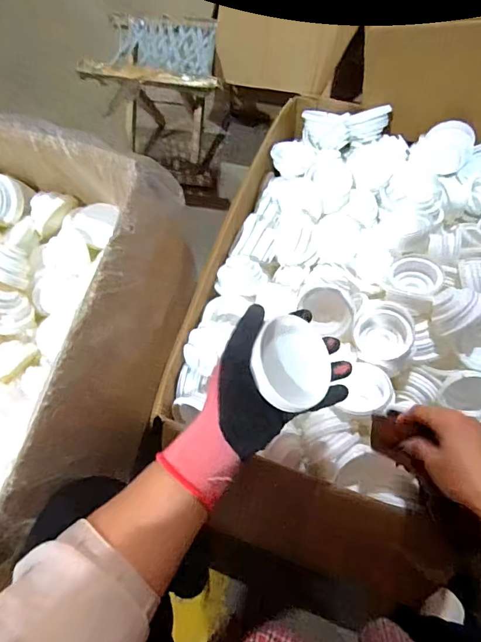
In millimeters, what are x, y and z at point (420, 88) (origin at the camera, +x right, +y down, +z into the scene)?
(371, -480, 854)

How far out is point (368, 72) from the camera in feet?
2.912

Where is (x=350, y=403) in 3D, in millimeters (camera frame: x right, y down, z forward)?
(155, 115, 580)

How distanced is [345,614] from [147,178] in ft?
2.512

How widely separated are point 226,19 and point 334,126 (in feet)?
1.461

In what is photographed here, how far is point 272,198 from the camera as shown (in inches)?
30.32

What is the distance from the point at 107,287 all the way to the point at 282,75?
2.582ft

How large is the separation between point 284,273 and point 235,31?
687mm

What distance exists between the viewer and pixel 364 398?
1.900 ft

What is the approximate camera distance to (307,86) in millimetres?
1018

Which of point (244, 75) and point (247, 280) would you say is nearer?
point (247, 280)

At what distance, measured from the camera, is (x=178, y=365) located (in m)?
0.580

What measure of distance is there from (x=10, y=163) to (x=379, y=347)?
69.7 centimetres

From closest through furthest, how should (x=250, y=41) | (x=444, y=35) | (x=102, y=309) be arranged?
(x=102, y=309)
(x=444, y=35)
(x=250, y=41)

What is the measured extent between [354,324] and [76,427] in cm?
39.3

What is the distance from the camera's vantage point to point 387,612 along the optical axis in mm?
664

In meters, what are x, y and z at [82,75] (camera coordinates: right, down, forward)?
(-0.354, -0.548, 0.925)

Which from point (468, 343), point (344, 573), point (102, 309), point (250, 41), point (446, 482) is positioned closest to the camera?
point (446, 482)

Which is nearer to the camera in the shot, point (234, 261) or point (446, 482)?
point (446, 482)

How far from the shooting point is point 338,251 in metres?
0.704

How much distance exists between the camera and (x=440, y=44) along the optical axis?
0.787 meters

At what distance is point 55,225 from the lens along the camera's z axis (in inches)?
28.95

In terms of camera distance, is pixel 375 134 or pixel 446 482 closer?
pixel 446 482
